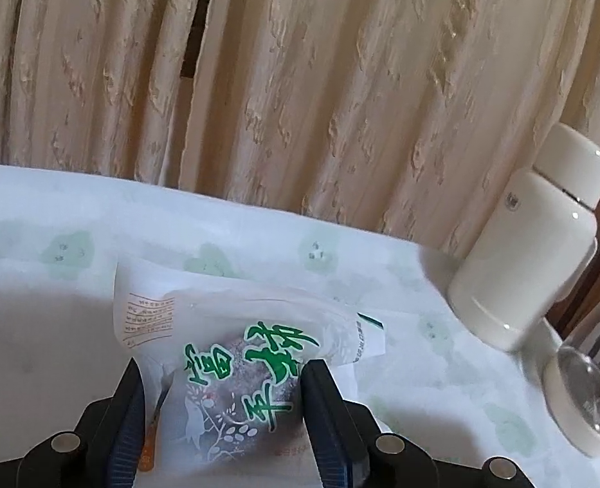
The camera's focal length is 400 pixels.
> How far is pixel (224, 239) from me, looking through this camera?
37.2 cm.
> Estimate how far from the lens pixel (36, 109) is.
62.8 cm.
> Distance between pixel (86, 250) and pixel (259, 132) please
49.9 cm.
> Report the depth value at pixel (259, 132).
73.1 cm.
